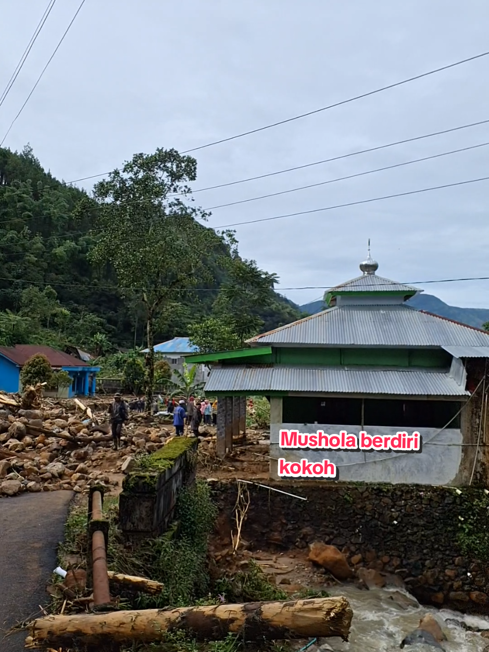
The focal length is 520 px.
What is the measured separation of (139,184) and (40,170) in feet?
148

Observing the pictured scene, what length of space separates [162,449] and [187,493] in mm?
927

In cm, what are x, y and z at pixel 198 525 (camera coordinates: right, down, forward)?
(-83, 357, 925)

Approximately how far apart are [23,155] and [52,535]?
64591 mm

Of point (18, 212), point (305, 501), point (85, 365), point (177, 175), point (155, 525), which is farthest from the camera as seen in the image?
point (18, 212)

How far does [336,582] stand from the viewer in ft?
37.7

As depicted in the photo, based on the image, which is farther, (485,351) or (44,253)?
(44,253)

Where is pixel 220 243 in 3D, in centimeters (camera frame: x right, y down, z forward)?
(-111, -375, 2347)

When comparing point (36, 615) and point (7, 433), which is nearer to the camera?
point (36, 615)

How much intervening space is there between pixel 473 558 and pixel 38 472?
1007cm

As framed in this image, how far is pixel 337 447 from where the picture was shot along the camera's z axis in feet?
42.5

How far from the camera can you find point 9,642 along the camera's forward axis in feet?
15.5

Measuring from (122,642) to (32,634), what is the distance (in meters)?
0.74

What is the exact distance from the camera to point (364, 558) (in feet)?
40.2

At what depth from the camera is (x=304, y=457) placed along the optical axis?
13.0m

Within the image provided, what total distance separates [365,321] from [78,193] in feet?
179

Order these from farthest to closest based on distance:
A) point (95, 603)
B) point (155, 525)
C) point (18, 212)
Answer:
point (18, 212) > point (155, 525) > point (95, 603)

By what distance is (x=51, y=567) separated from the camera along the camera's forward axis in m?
6.45

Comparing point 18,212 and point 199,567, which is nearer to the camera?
point 199,567

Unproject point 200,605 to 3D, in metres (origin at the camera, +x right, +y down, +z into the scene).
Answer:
(-0.44, 2.80, 5.19)

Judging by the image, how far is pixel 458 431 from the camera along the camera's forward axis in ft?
41.7

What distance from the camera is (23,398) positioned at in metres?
18.7

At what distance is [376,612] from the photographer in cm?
1052
